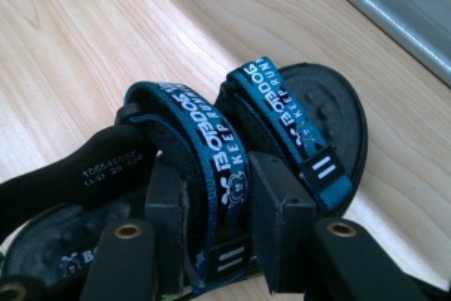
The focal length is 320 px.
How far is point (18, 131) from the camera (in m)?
0.200
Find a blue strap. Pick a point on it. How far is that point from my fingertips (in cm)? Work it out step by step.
Where the fingertips would meet: pixel (215, 173), depth ~ 11.2 cm
Blue strap: pixel (268, 99), depth ~ 10.8 cm
Ahead = object depth - fingertip depth = 10.8 - 11.2 = -0.4 cm
Right of the fingertips ~ 1.7 cm
Down from the fingertips ~ -2.5 cm
Distance = sqrt(ahead**2 + right**2 + down**2) = sqrt((-0.4)**2 + 1.7**2 + (-2.5)**2) = 3.0 cm
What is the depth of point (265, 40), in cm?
20.5
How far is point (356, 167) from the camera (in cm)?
13.3
